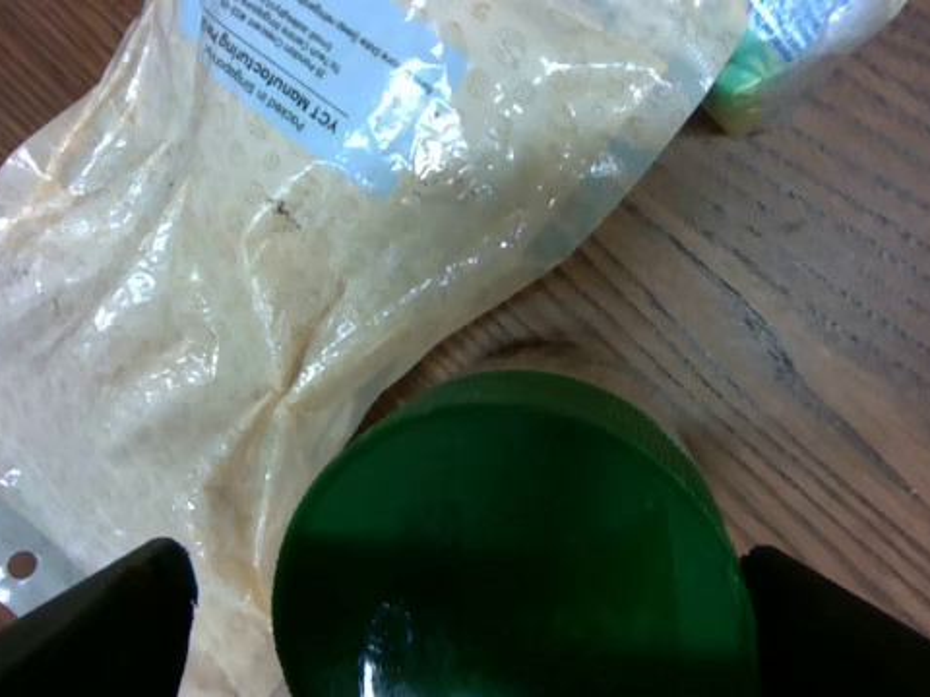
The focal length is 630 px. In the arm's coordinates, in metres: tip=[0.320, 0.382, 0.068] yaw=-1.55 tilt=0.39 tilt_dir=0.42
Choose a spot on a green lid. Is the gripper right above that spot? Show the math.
Green lid: pixel (506, 564)
Where the gripper would land: (475, 576)
Offset right in the picture ~ 0.006 m
Offset up in the picture ~ 0.008 m
Picture right, in the arm's axes = (cos(yaw), sin(yaw)) = (cos(-1.55), sin(-1.55)) = (0.021, -1.000)
Picture up, in the arm's axes = (-sin(yaw), cos(yaw)) = (1.000, 0.021)
Move = offset right * picture right + offset up * picture up = 0.006 * (0.021, -1.000) + 0.008 * (1.000, 0.021) = (0.008, -0.006) m
New position = tip + move = (0.320, 0.382) + (0.008, -0.006) = (0.328, 0.376) m
Distance to move = sqrt(0.008**2 + (-0.006)**2) = 0.010 m
Lined up (within 0.02 m)? 0.010 < 0.02, so yes
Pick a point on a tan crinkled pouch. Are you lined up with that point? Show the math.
Tan crinkled pouch: pixel (330, 165)
Where the gripper would land: (475, 576)
Offset right in the picture ~ -0.036 m
Offset up in the picture ~ 0.069 m
Picture right, in the arm's axes = (cos(yaw), sin(yaw)) = (cos(-1.55), sin(-1.55)) = (0.021, -1.000)
Picture up, in the arm's axes = (-sin(yaw), cos(yaw)) = (1.000, 0.021)
Move = offset right * picture right + offset up * picture up = -0.036 * (0.021, -1.000) + 0.069 * (1.000, 0.021) = (0.068, 0.037) m
New position = tip + move = (0.320, 0.382) + (0.068, 0.037) = (0.388, 0.419) m
Distance to move = sqrt(0.068**2 + 0.037**2) = 0.077 m
Lined up (within 0.02 m)? 0.077 >= 0.02, so no
